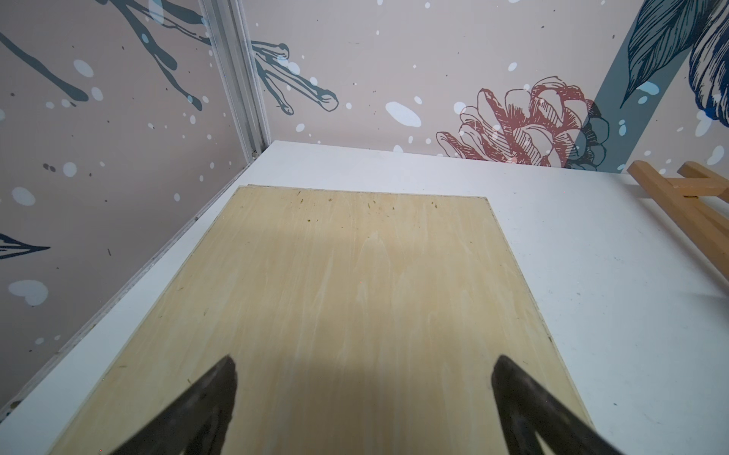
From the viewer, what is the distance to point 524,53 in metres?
0.36

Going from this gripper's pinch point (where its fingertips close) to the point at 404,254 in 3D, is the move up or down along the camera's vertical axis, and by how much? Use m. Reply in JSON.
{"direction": "up", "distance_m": 0.022}

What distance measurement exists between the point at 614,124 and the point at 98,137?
2.189 ft

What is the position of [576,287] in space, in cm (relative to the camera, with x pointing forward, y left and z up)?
(24.1, -20.1, -5.8)

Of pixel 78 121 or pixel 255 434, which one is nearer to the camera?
pixel 255 434

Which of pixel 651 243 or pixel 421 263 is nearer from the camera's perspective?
pixel 421 263

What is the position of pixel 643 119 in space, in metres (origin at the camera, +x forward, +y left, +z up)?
(0.383, -0.420, 0.144)

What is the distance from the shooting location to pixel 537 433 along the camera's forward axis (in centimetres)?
7.2

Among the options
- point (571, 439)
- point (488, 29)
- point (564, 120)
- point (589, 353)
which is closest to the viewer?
point (571, 439)

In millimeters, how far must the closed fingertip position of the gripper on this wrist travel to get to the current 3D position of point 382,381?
85

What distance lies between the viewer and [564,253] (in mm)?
271

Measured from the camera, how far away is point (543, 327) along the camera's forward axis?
19.1cm

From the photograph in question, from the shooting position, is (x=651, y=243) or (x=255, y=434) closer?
(x=255, y=434)

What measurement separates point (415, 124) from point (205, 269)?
0.37 metres

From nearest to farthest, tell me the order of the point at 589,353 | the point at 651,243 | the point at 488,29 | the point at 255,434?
the point at 255,434, the point at 589,353, the point at 651,243, the point at 488,29

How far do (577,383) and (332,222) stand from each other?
0.23 metres

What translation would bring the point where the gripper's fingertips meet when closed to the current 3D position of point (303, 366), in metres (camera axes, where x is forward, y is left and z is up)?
(0.076, 0.040, -0.040)

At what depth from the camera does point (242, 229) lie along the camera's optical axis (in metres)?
0.27

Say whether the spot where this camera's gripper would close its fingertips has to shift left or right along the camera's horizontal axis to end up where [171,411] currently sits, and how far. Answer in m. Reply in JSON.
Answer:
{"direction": "left", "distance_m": 0.051}

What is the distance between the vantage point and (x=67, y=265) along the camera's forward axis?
242 mm

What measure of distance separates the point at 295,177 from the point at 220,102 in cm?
18.0

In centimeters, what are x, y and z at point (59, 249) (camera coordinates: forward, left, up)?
(23.5, 28.0, -2.4)

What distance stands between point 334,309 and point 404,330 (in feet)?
0.18

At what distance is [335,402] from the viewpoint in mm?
156

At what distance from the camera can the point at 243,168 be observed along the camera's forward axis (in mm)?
487

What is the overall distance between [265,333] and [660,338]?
1.020ft

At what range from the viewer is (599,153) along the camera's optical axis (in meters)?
0.42
